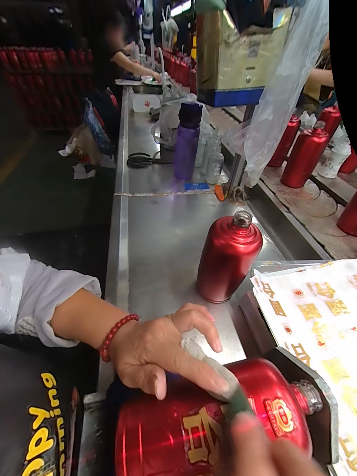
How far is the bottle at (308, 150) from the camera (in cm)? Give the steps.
Edge pixels: (322, 121), (289, 187)
Real span ≈ 23.6 cm
Span in pixels = √((322 - 289)² + (187 - 121)²) = 74 px
Focal length ≈ 190 px
Depth = focal length · real span / span in pixels = 190 · 23.6 / 74 = 60.6 cm
